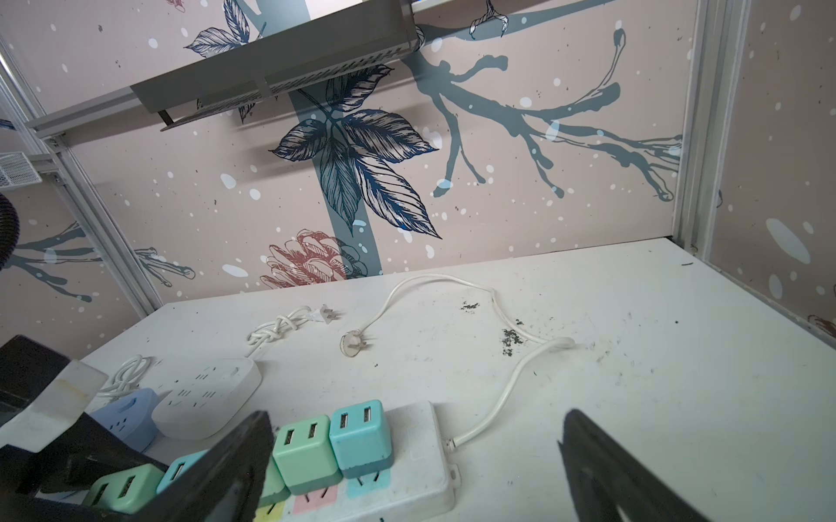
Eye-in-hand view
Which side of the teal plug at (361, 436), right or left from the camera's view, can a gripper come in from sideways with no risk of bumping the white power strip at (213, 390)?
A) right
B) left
A)
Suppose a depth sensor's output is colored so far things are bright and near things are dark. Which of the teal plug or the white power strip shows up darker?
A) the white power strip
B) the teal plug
B)
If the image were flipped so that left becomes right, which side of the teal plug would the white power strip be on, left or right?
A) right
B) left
A)
